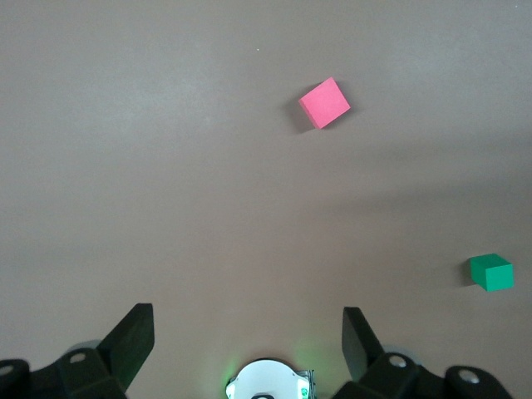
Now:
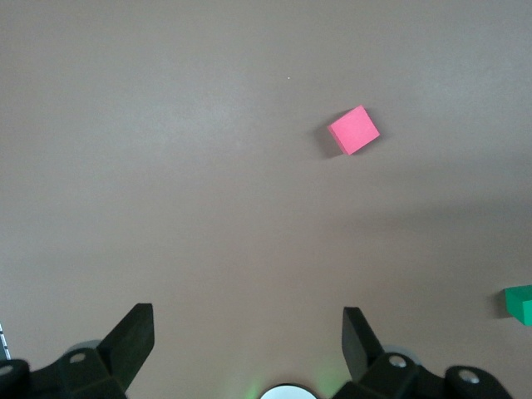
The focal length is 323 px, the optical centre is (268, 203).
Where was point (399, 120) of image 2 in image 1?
[370, 93]
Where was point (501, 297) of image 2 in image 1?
[466, 266]
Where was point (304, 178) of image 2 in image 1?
[276, 153]
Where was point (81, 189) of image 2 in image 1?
[43, 169]
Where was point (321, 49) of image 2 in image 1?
[290, 19]
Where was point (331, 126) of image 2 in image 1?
[302, 100]
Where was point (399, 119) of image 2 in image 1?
[370, 92]
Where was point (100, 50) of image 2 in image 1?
[54, 17]
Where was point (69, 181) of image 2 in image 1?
[29, 161]
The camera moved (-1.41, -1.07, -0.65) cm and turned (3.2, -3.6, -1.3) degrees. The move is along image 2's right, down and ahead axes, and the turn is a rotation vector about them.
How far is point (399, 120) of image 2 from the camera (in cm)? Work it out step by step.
In image 1: (370, 93)
Lens distortion: small
With the camera's turn undone = (370, 93) rotated by (-3.2, 3.6, 1.3) degrees = (393, 113)
Shift in y = 113 − 120 = -7 px, too small to triangulate
Depth ≈ 57.2 cm
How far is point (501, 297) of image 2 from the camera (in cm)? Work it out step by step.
In image 1: (466, 266)
Lens distortion: small
With the camera's turn undone = (466, 266) rotated by (-3.2, 3.6, 1.3) degrees = (496, 293)
Shift in x = 496 − 501 = -5 px, too small to triangulate
Depth ≈ 61.9 cm
